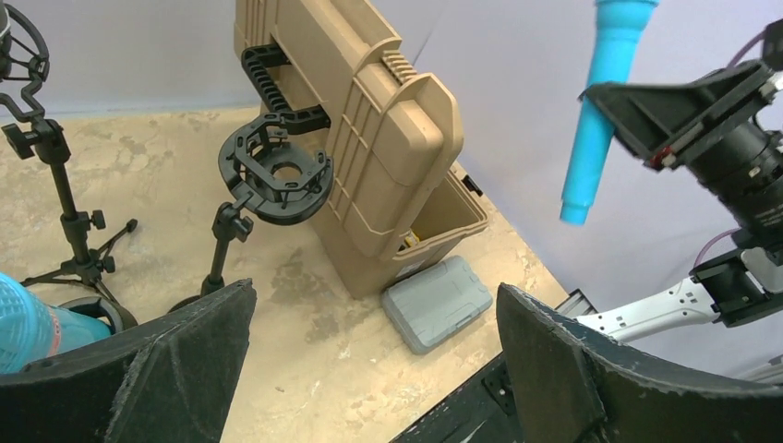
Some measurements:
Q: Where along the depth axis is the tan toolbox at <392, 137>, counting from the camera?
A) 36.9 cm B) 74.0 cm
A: A)
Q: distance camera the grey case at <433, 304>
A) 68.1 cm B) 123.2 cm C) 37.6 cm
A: A)
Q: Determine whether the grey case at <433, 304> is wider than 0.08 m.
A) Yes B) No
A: A)
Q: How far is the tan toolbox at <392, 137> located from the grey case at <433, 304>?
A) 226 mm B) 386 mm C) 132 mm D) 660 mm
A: B)
